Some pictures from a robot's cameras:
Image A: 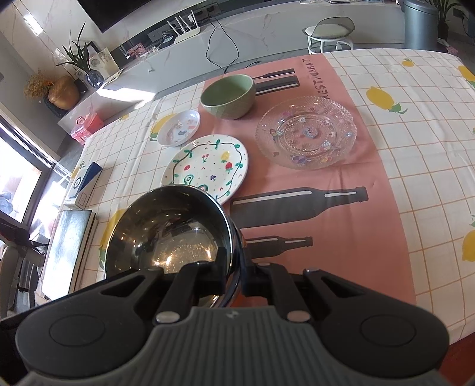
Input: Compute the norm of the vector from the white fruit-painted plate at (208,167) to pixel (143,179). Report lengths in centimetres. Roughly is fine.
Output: 14cm
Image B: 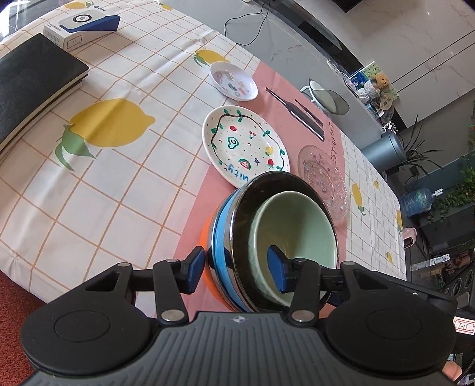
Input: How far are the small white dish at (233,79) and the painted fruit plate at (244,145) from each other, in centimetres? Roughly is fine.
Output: 15cm
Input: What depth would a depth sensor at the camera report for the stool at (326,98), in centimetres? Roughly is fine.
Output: 113cm
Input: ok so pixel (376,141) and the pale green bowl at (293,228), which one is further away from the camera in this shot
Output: Pixel (376,141)
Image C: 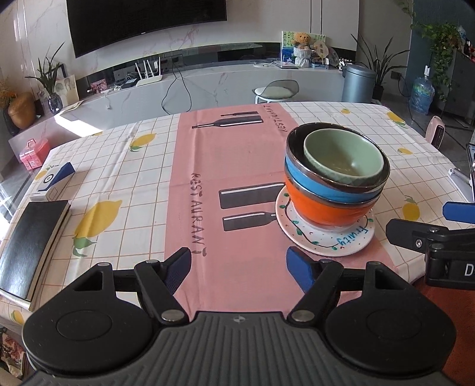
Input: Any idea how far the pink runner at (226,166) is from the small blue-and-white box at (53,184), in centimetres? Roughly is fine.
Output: 38cm
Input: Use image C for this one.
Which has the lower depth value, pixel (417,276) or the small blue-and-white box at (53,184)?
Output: Pixel (417,276)
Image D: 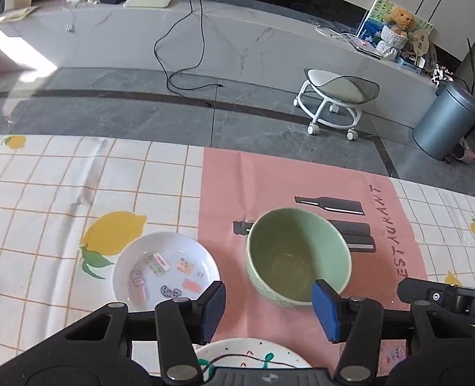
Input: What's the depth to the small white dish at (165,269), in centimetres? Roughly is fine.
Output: 26cm
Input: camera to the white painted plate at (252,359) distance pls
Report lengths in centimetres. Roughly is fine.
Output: 22cm
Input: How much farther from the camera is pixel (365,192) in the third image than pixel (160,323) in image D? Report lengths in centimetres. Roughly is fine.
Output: 11cm
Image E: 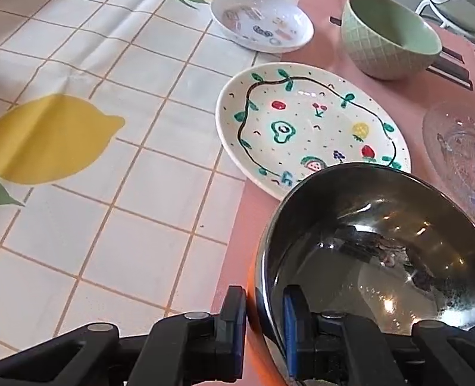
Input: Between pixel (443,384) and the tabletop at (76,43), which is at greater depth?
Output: The tabletop at (76,43)
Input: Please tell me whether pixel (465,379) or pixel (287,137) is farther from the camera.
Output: Pixel (287,137)
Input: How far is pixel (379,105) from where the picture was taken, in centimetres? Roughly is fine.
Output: 36cm
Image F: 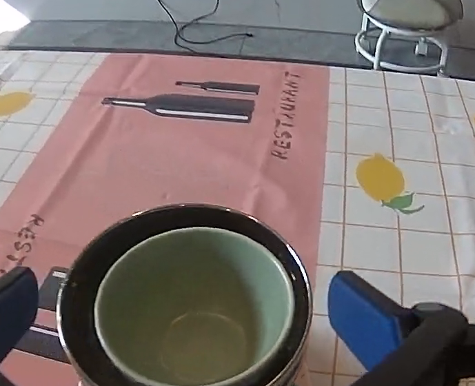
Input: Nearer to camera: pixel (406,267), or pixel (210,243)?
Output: Pixel (210,243)
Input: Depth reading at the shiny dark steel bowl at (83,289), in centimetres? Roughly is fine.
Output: 26cm
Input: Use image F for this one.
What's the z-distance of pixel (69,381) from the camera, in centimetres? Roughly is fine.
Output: 33cm
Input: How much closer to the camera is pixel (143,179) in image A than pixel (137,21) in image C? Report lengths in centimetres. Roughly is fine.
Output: 67cm
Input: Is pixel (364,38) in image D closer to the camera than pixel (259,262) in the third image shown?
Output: Nope
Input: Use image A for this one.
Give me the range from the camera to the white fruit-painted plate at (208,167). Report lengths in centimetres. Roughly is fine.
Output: 33cm
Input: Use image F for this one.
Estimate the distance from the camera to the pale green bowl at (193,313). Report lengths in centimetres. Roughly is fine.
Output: 28cm
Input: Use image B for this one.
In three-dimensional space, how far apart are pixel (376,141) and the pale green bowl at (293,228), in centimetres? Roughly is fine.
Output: 168cm
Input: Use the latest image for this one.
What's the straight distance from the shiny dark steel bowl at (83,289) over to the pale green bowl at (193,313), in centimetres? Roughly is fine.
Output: 6cm
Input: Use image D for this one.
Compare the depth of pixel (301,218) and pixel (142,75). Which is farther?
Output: Pixel (142,75)
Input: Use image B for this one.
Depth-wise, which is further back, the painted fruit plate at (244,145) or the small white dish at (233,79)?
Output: The small white dish
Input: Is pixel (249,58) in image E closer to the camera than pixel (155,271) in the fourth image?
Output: Nope
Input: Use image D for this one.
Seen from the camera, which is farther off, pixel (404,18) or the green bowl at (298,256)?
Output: Pixel (404,18)
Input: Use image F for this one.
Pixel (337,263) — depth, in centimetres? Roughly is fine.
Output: 41cm
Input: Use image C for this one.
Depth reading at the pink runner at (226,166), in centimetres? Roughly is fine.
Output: 39cm
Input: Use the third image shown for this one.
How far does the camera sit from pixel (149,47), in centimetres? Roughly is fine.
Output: 129cm
